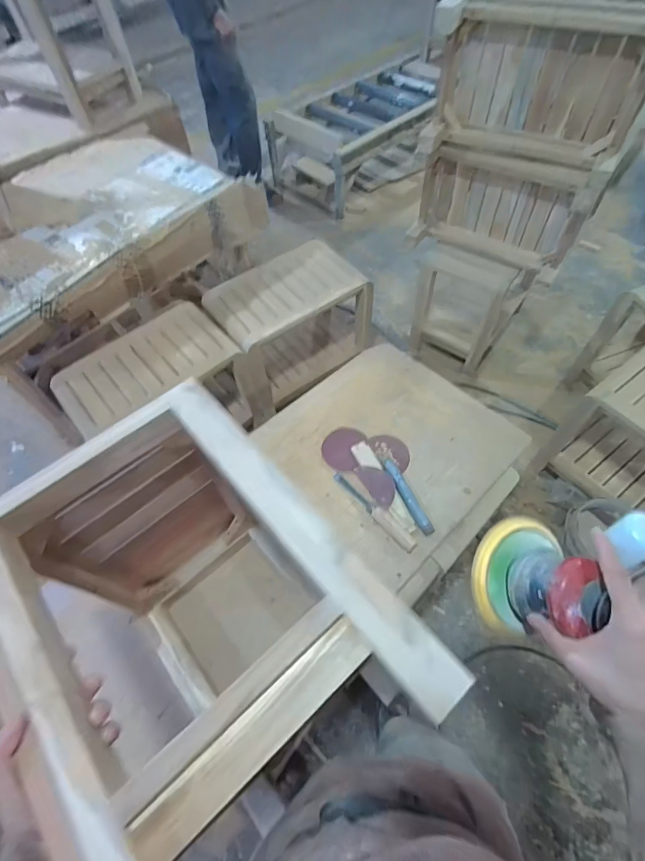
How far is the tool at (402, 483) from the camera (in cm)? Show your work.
Opposite edges: (378, 439), (429, 535)
Actual size parallel to the image plane ≈ 25.1 cm
Size in the image = sqrt((429 - 378)^2 + (535 - 439)^2) = 109 px
Focal length ≈ 410 px
Distance = focal length * actual size / size in the image = 410 * 25.1 / 109 = 94.4 cm
